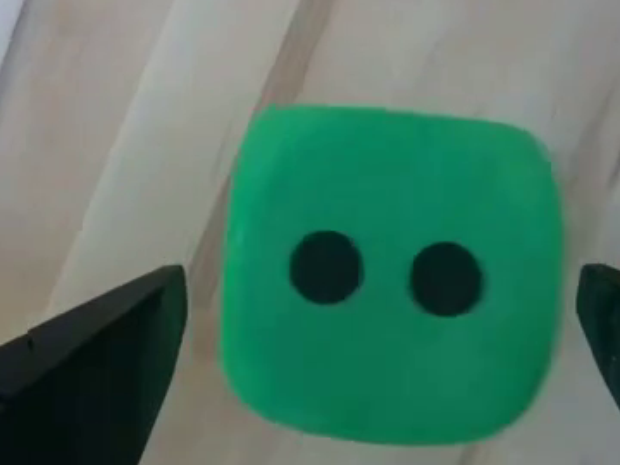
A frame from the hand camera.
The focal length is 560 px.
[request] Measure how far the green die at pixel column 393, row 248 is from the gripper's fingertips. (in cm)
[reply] 1.6 centimetres
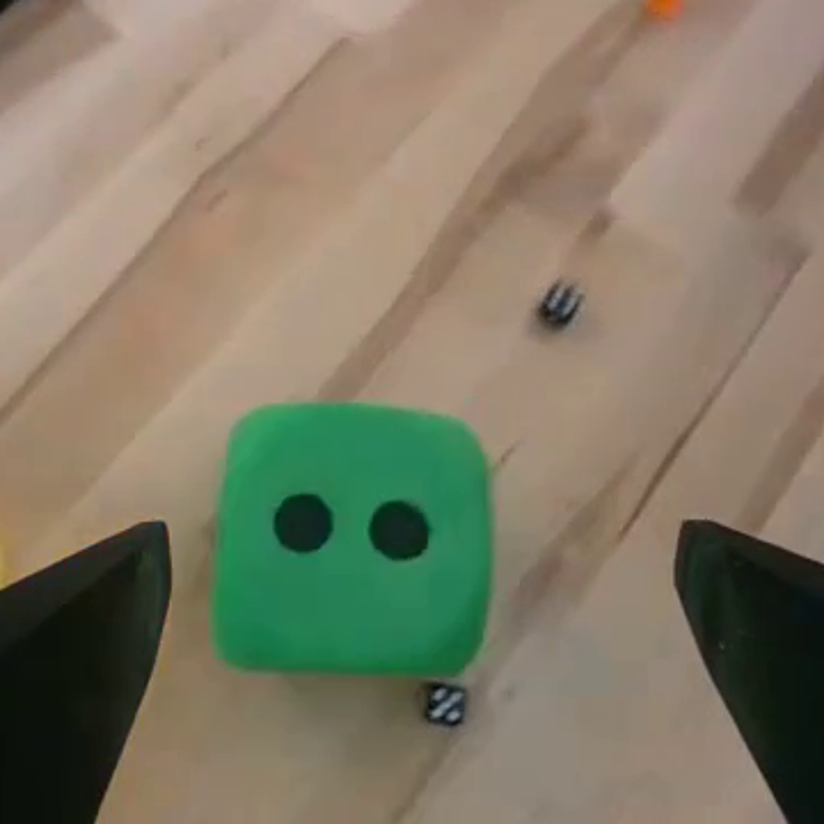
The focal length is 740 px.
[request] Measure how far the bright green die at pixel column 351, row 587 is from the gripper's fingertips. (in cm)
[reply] 9.9 centimetres
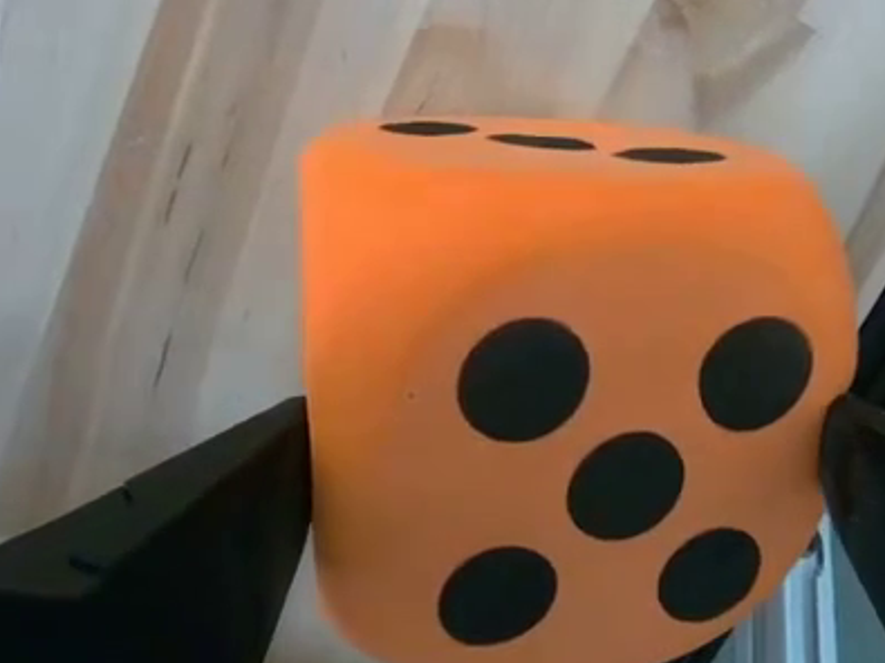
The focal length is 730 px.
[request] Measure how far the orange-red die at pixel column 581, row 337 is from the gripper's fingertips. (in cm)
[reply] 2.5 centimetres
